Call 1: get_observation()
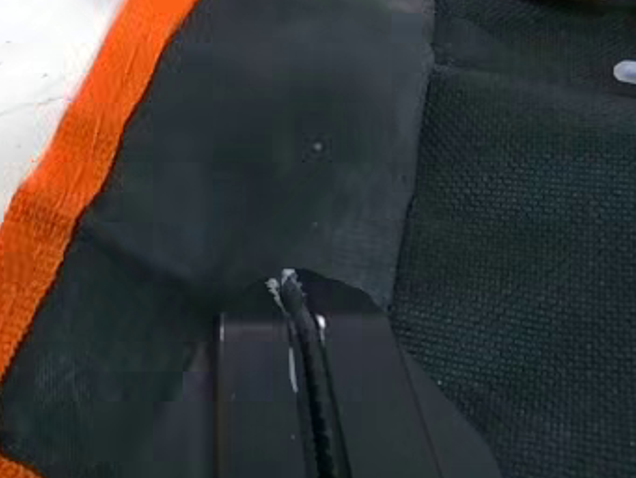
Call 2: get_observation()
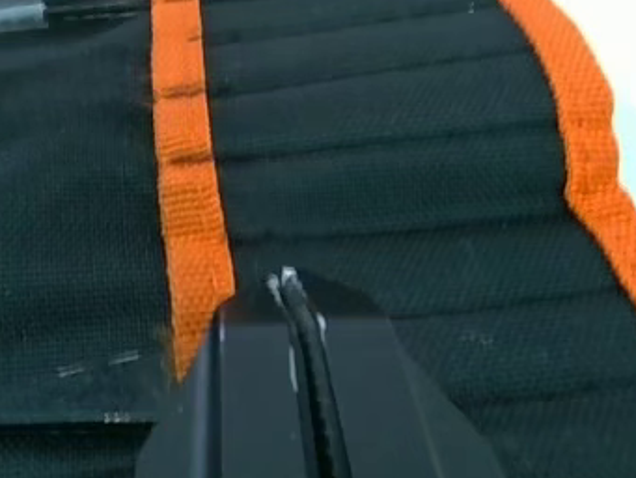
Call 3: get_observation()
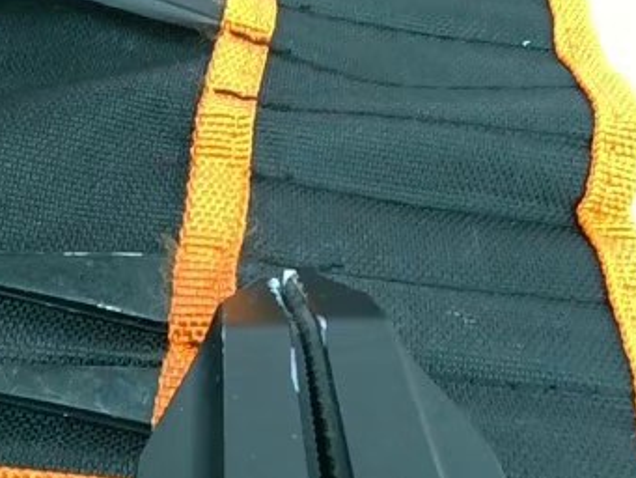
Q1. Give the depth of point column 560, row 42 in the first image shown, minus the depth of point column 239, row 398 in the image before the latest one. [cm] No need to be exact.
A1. 8cm

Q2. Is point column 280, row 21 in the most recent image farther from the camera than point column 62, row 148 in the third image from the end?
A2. yes

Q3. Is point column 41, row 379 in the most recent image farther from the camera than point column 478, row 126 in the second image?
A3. no

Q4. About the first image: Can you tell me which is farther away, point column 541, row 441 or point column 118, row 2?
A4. point column 118, row 2

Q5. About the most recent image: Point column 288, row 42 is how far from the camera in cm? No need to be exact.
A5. 13cm

